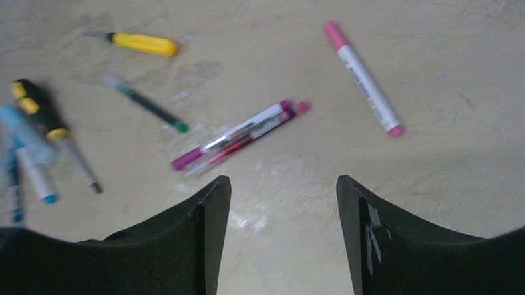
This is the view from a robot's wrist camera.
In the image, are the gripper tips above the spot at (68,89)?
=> No.
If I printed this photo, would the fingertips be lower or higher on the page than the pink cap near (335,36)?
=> In the photo, the fingertips appear lower than the pink cap near (335,36).
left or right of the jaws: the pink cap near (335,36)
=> I'm going with right.
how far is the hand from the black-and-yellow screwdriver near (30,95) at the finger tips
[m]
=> Around 0.401 m to the black-and-yellow screwdriver near (30,95).
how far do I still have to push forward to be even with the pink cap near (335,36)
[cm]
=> It's 16.9 cm.
